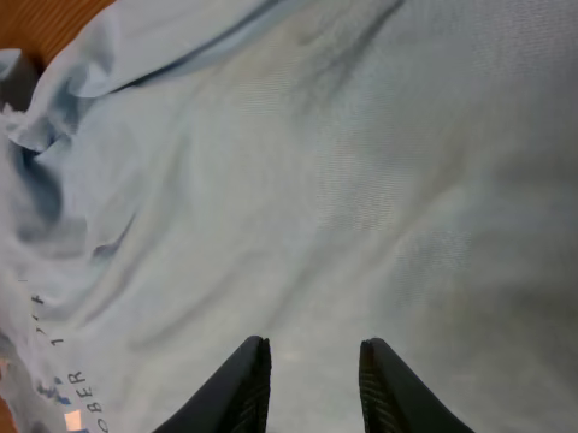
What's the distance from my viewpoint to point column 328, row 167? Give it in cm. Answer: Point column 328, row 167 sits about 16.6 cm away.
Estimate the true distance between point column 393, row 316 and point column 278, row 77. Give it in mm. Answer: My estimate is 115 mm.
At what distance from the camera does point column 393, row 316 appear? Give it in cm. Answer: 16.5 cm or so.
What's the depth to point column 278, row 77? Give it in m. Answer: Looks like 0.170 m.
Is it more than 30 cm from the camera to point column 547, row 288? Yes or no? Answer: no
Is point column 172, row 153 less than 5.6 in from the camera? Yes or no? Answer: no
